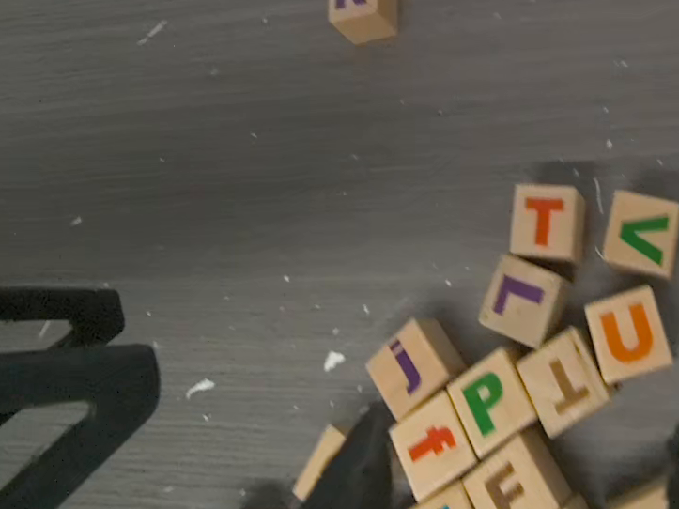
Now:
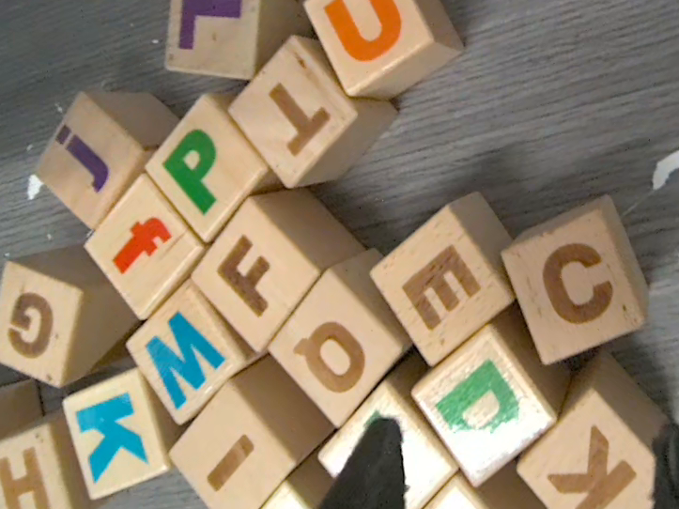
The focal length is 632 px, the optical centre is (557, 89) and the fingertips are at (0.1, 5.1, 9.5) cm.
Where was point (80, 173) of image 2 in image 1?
[399, 376]
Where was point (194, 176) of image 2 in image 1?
[483, 405]
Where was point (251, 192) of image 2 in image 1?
[520, 431]
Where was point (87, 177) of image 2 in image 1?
[404, 381]
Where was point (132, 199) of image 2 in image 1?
[433, 408]
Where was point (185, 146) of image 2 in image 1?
[481, 381]
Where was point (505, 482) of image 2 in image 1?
out of view
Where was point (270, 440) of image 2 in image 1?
out of view
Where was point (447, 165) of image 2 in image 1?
[645, 444]
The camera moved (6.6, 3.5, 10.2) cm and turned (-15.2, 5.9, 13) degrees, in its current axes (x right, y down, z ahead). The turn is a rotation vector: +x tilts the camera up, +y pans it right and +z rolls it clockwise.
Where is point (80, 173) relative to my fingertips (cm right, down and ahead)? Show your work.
Same point in image 1: (399, 376)
Lens distortion: small
Without the rotation = (399, 376) rotated by (15.2, -5.9, -13) degrees = (392, 230)
Shift in x = 392 - 80 = 312 px
Pixels from centre = 392 - 557 = -165 px
Depth = (focal length · move right - pixels from centre · move ahead) / shift = (632 · 6.6 - (-165) · 10.2) / 312 = (4171.2 - (-1683)) / 312 = 5854.2 / 312 = 18.8 cm
Right of the camera ≈ -14.2 cm
Down from the camera ≈ 2.3 cm
Offset = (right, down, depth) - fingertips = (-14.2, 2.3, 18.8) - (0.1, 5.1, 9.5) = (-14.3, -2.8, 9.3) cm
Between the fingers? no
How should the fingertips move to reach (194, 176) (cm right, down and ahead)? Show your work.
Same point in image 1: (483, 405)
Lens distortion: small
Without the rotation = (483, 405) rotated by (15.2, -5.9, -13) degrees = (476, 234)
Shift in x = 476 - 194 = 282 px
Pixels from centre = 476 - 557 = -81 px
Depth = (focal length · move right - pixels from centre · move ahead) / shift = (632 · 6.6 - (-81) · 10.2) / 282 = (4171.2 - (-826.2)) / 282 = 4997.4 / 282 = 17.7 cm
Right of the camera = (x - centre x) · depth / focal length = (194 - 557) · 17.7 / 632 = -10.2 cm
Down from the camera = (y - centre y) · depth / focal length = (176 - 89) · 17.7 / 632 = 2.4 cm
Offset = (right, down, depth) - fingertips = (-10.2, 2.4, 17.7) - (0.1, 5.1, 9.5) = (-10.3, -2.7, 8.2) cm
Between the fingers? no
